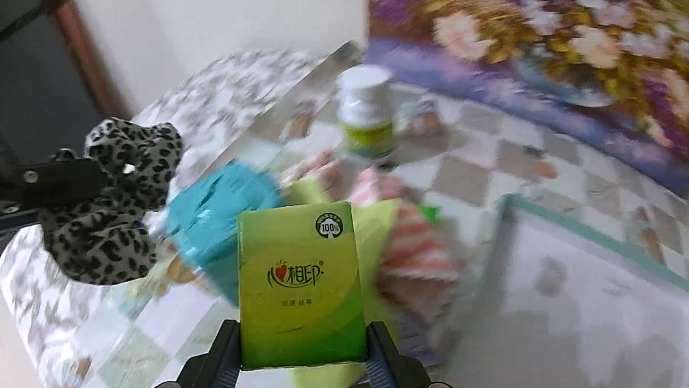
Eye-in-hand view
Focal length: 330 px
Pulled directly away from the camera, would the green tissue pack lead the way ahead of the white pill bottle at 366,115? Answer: No.
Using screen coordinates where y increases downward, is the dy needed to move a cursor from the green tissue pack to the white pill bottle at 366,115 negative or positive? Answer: Negative.
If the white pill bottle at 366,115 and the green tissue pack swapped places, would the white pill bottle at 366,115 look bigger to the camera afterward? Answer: Yes.
